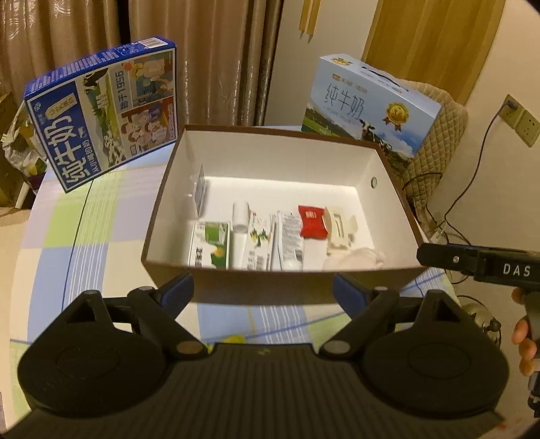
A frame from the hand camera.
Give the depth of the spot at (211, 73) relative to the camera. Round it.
Approximately 1.26 m.

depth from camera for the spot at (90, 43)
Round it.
Estimated at 0.81 m.

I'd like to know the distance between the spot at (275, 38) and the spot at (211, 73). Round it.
Roughly 0.42 m in a straight line.

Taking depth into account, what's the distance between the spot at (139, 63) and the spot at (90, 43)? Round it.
Close to 1.02 m.

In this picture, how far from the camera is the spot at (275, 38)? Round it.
Roughly 1.08 m from the viewpoint.

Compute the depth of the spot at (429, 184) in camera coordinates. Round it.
Roughly 0.82 m from the viewpoint.

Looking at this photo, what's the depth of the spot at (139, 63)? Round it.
It's roughly 0.33 m from the lens.

